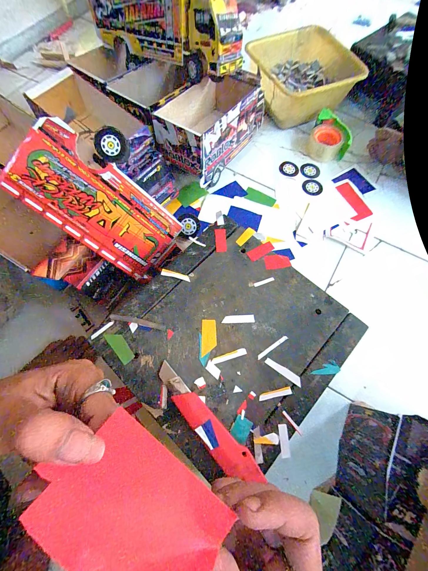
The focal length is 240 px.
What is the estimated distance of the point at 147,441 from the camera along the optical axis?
140 mm

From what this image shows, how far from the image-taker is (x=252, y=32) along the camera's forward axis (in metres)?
0.914

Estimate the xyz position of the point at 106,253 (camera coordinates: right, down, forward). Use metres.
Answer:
(-0.191, -0.057, 0.420)

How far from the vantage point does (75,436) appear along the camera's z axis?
126mm

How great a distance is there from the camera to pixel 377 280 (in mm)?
558

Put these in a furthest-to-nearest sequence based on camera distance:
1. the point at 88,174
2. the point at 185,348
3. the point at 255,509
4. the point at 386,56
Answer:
the point at 386,56, the point at 88,174, the point at 185,348, the point at 255,509

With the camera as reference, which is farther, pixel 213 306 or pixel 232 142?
pixel 232 142

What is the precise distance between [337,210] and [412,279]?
24.1 cm

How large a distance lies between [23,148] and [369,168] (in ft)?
2.588

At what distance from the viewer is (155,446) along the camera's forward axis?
0.140 metres

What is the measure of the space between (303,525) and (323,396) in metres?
0.402

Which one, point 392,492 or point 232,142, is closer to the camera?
point 392,492

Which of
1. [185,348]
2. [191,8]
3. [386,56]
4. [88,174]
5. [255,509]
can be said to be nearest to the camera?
[255,509]

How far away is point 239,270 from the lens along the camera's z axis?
1.167 ft

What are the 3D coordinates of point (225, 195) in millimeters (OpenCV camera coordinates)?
(31, -245, 639)

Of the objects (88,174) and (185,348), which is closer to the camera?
(185,348)

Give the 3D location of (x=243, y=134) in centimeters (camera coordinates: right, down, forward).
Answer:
(7.6, -38.7, 60.6)

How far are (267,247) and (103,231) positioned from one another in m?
0.281

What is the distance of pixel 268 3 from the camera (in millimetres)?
892

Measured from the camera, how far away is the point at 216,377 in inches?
11.92

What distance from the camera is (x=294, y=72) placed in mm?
725

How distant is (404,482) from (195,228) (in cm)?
50.6

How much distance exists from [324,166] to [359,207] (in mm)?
157
